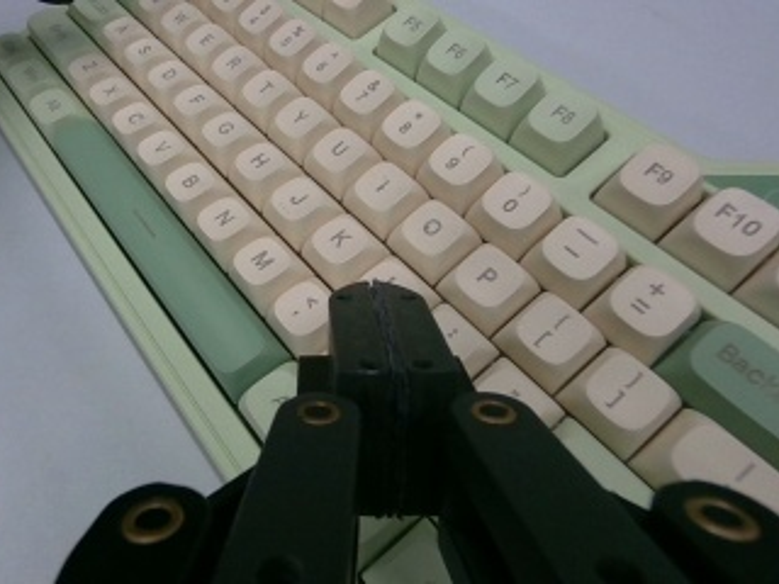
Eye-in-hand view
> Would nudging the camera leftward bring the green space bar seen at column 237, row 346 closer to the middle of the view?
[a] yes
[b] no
a
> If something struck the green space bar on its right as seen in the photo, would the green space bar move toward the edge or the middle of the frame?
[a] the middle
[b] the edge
b
